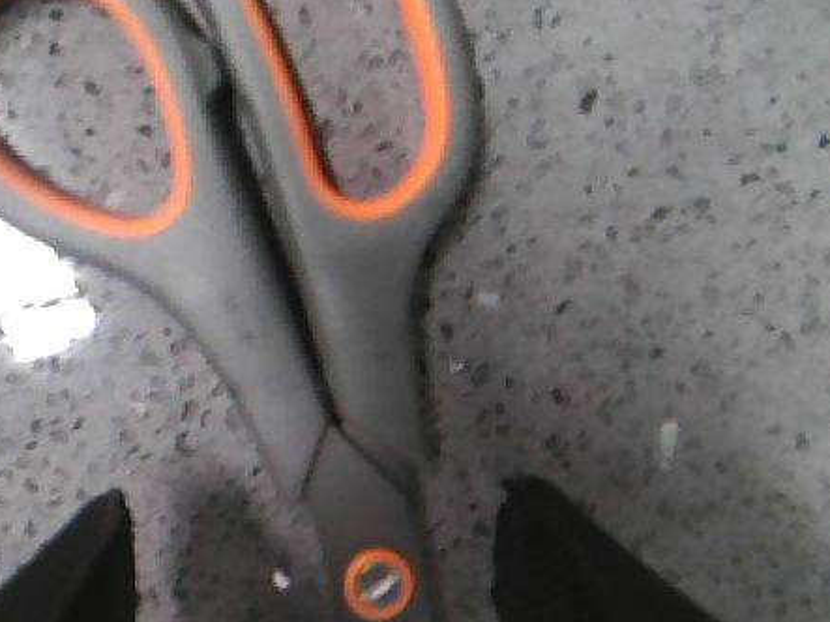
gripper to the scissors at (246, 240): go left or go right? Left.
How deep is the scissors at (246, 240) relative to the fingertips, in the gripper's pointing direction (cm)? Approx. 3.0 cm.
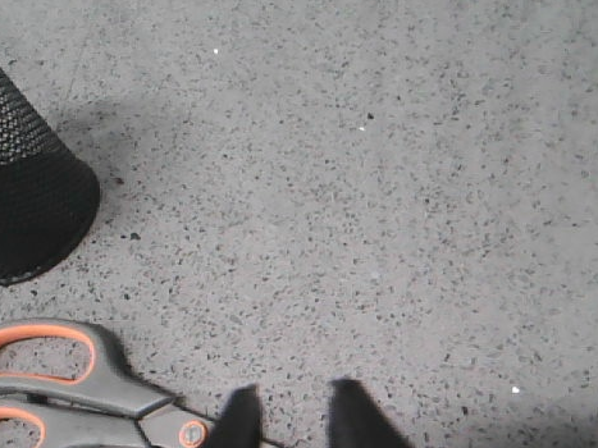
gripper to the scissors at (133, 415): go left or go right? Left.
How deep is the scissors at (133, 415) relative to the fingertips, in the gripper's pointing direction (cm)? Approx. 11.2 cm.
